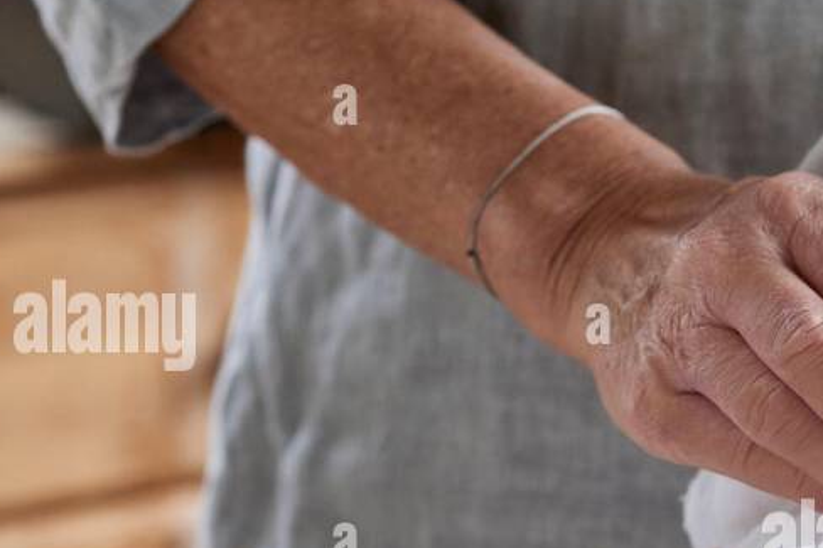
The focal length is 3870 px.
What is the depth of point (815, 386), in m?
0.998
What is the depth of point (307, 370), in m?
1.350
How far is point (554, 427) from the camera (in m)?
1.305
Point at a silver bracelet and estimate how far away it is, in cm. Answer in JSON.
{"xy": [511, 172], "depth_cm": 115.5}
